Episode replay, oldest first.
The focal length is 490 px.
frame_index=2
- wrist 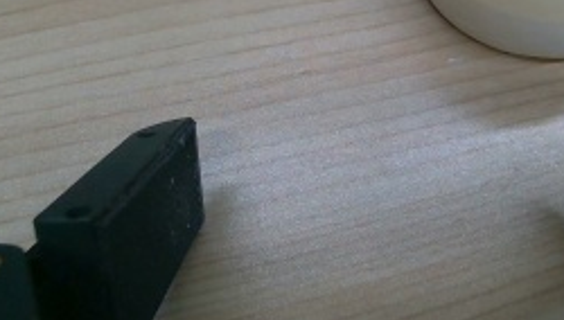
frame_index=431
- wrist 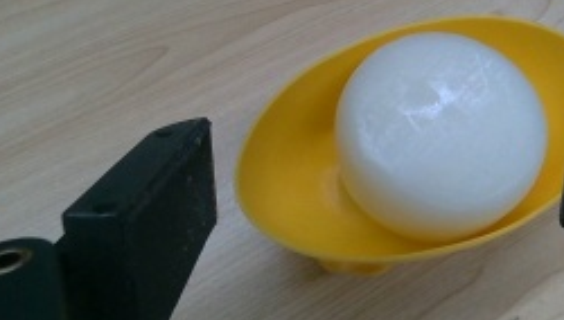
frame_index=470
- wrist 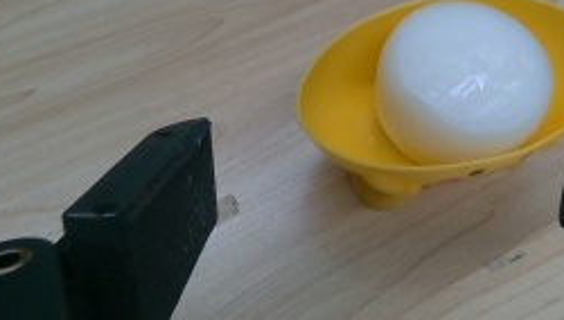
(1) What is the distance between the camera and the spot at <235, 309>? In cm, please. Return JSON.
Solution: {"estimate_cm": 20.2}
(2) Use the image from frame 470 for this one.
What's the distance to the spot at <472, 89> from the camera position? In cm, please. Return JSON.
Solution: {"estimate_cm": 16.4}
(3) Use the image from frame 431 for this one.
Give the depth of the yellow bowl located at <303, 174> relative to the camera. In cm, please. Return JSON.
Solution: {"estimate_cm": 17.2}
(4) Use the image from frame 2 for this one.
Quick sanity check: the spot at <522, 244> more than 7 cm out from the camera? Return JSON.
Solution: {"estimate": true}
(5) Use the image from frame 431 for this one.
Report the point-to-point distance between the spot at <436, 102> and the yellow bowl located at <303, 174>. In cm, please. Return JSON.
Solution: {"estimate_cm": 5.4}
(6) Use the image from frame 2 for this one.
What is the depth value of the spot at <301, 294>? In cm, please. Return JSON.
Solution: {"estimate_cm": 9.8}
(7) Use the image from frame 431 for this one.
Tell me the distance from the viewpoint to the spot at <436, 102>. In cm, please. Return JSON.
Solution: {"estimate_cm": 14.0}
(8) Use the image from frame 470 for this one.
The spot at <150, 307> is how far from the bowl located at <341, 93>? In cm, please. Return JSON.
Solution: {"estimate_cm": 14.0}
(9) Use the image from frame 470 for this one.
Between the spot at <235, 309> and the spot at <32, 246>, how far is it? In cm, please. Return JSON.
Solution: {"estimate_cm": 13.9}
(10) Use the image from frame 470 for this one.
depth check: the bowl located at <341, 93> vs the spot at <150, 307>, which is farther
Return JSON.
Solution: {"estimate": "bowl located at <341, 93>"}
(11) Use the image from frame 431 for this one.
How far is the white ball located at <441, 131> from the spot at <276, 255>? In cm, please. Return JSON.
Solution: {"estimate_cm": 8.7}
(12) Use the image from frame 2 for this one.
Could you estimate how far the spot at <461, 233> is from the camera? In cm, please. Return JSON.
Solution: {"estimate_cm": 9.9}
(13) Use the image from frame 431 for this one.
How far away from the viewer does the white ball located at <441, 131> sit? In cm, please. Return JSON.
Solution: {"estimate_cm": 13.7}
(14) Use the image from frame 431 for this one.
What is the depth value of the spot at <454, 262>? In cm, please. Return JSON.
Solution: {"estimate_cm": 18.7}
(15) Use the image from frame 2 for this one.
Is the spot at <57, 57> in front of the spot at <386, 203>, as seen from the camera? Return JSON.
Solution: {"estimate": false}
